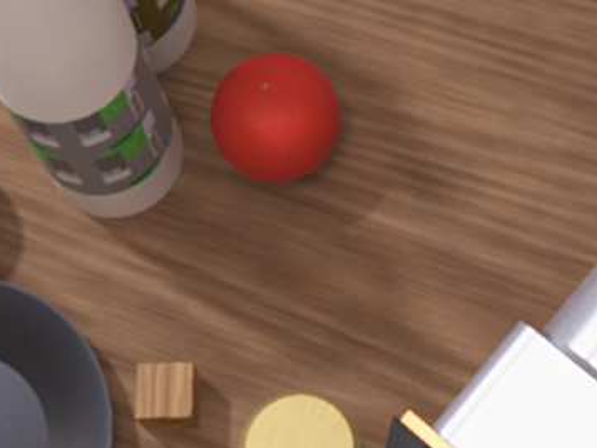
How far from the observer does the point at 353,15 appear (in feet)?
3.78

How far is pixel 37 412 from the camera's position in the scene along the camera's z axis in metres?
1.08

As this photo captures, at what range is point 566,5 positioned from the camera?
1.14 m

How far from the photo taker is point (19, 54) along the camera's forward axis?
35.45 inches

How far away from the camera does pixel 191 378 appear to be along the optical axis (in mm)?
1044

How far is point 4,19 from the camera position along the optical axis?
2.906ft

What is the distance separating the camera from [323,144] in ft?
3.52
